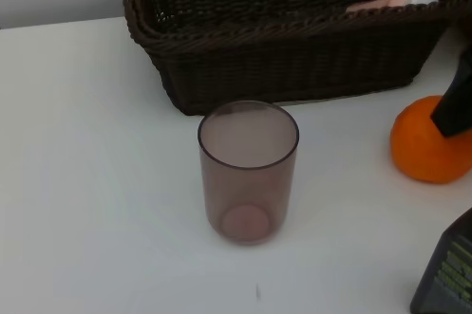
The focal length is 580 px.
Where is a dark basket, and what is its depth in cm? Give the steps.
Position in the image: (229, 31)
Edges: (134, 38), (438, 38)
Span in pixels = 438 − 134 = 304 px
True span ≈ 26.7 cm
Distance = focal length × true span / span in pixels = 580 × 26.7 / 304 = 50.9 cm
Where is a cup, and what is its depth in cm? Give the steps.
Position in the image: (248, 138)
Edges: (248, 101), (248, 243)
Span in pixels = 243 − 101 = 142 px
True span ≈ 10.9 cm
Distance = focal length × true span / span in pixels = 580 × 10.9 / 142 = 44.5 cm
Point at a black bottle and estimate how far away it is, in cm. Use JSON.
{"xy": [463, 286], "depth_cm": 34.8}
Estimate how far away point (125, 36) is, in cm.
64.4
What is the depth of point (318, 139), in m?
0.530
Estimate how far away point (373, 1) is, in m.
0.591
